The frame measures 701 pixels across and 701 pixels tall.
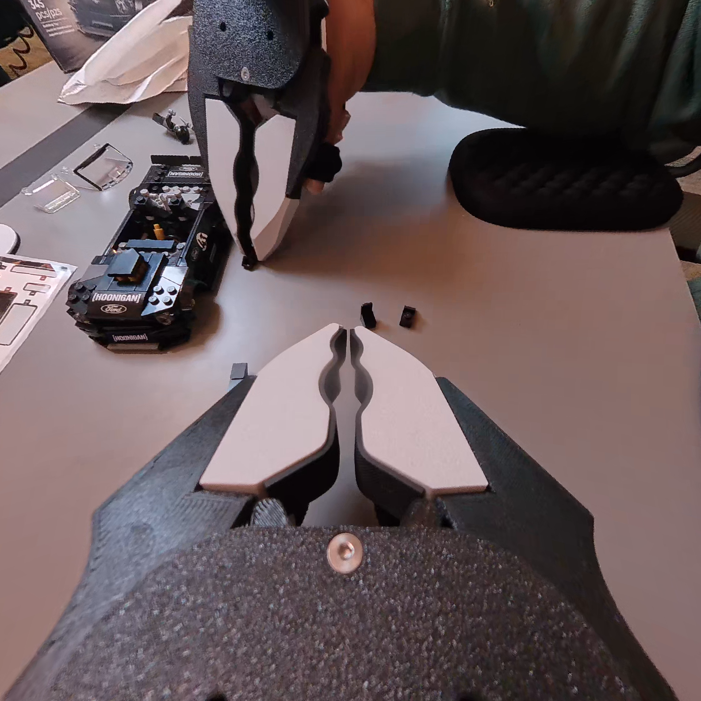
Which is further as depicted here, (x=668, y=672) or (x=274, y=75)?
(x=274, y=75)

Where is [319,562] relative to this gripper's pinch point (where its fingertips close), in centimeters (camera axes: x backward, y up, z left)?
(9.6, -4.4, 0.4)

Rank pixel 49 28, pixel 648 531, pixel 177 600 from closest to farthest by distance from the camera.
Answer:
pixel 177 600 < pixel 648 531 < pixel 49 28

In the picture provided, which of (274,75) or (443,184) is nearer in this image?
(274,75)

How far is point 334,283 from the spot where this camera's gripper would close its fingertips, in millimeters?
86

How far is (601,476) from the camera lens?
154mm

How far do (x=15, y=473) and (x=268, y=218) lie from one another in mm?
200

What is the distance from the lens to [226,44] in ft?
0.526

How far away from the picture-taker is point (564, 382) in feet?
0.591

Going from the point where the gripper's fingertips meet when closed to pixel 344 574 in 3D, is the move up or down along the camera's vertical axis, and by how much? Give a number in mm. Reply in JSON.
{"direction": "down", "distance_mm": 45}

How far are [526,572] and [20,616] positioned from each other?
205 millimetres

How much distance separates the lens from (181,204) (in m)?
0.209

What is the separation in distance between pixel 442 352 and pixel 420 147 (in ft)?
0.800

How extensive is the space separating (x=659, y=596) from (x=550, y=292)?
173 mm

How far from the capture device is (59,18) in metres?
0.358

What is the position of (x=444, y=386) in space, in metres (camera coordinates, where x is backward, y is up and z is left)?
(-0.091, -0.011, -0.029)

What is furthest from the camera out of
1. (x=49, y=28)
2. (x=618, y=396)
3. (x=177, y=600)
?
(x=49, y=28)

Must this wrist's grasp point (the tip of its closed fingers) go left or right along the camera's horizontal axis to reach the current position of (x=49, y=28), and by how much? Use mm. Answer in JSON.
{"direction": "left", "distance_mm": 366}

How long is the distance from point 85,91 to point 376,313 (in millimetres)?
434

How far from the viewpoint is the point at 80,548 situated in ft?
0.457

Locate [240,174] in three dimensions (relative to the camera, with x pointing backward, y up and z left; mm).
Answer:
(-197, 118, 74)

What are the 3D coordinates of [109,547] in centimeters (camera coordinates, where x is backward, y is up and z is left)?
(-5.2, -3.5, 4.3)

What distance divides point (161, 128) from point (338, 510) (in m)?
0.424

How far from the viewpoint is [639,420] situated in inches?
6.62

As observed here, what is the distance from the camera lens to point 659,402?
174 millimetres

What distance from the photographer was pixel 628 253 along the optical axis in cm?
23.2
